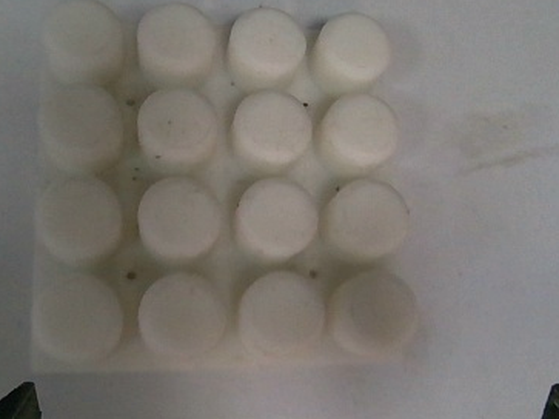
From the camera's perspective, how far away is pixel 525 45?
0.278 meters

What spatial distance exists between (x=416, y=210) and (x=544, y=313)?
0.206 feet

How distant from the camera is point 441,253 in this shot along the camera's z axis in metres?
0.238

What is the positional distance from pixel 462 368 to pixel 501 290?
35 mm

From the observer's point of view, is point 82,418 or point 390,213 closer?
point 82,418

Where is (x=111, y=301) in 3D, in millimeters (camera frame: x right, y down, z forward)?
(-54, 30, 194)

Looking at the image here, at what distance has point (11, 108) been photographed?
22.0 centimetres

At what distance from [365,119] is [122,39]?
3.81 inches

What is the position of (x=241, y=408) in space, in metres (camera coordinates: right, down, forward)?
(-0.013, 0.068, 0.205)

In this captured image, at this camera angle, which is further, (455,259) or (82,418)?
(455,259)

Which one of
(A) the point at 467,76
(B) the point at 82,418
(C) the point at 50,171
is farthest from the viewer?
(A) the point at 467,76

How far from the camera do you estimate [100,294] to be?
194 millimetres

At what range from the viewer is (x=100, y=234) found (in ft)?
0.657

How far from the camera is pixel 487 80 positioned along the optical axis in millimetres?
268

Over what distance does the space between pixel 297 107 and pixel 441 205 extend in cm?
6.7

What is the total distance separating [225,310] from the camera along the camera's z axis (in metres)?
0.205

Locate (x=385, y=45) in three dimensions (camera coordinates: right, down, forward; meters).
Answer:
(0.041, -0.063, 0.247)

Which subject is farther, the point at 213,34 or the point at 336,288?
the point at 213,34

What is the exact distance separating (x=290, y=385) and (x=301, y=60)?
125 millimetres

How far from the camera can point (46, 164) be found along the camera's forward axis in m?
0.217

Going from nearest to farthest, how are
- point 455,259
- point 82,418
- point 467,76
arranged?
point 82,418 → point 455,259 → point 467,76

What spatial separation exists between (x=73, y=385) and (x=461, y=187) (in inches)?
6.45

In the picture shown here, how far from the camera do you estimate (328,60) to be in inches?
9.64
